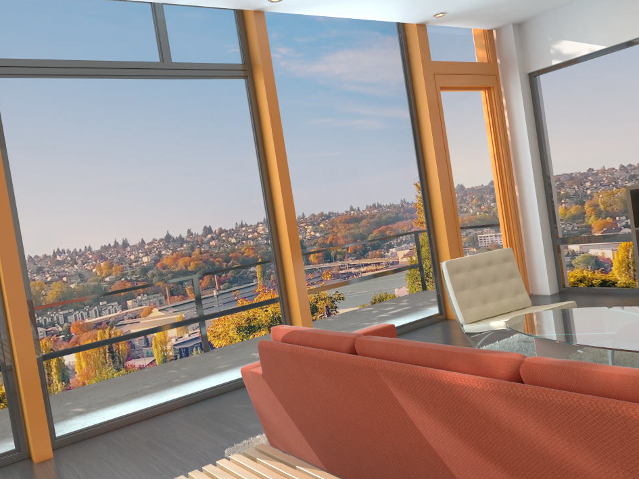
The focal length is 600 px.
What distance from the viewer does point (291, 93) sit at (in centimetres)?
552

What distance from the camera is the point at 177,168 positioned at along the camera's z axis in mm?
4853

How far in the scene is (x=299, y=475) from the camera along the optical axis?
2.33 m

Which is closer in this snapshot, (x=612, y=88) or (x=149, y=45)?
(x=149, y=45)

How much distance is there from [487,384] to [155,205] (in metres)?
3.56

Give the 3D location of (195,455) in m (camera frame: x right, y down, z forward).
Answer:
(-0.76, 1.32, 3.69)

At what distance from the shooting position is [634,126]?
6.08 metres

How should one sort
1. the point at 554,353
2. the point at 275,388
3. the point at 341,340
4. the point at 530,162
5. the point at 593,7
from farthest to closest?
1. the point at 530,162
2. the point at 593,7
3. the point at 554,353
4. the point at 275,388
5. the point at 341,340

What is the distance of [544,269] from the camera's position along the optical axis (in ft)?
22.8

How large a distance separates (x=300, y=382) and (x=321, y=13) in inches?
155

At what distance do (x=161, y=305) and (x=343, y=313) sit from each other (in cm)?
179

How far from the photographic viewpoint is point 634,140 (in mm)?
6099

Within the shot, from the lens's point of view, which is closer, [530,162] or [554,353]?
[554,353]

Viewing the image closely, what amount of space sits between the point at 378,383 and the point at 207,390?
306cm

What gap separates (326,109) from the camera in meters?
5.75

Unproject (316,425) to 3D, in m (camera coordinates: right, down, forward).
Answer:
(-0.01, 0.81, 2.62)

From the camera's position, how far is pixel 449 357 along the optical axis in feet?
6.36

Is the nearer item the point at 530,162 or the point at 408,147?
the point at 408,147

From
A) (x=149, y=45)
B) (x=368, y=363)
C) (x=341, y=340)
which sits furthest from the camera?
(x=149, y=45)

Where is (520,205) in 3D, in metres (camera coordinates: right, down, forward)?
(2.38, -0.40, 7.08)

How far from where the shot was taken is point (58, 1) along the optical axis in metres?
4.39

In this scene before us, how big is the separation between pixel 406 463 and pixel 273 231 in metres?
3.33

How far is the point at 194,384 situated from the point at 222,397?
0.25 m
